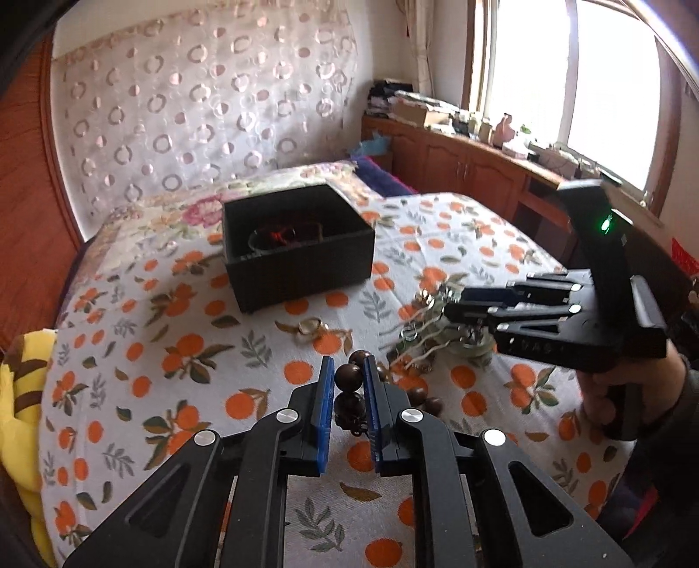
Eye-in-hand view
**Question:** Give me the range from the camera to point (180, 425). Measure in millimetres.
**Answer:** 147 millimetres

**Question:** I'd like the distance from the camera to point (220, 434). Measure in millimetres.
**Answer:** 148 millimetres

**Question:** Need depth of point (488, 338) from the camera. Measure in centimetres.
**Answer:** 20.8 centimetres

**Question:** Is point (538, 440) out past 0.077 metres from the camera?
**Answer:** yes

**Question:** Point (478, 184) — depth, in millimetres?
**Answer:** 1273 millimetres

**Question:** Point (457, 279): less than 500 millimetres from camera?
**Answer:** yes

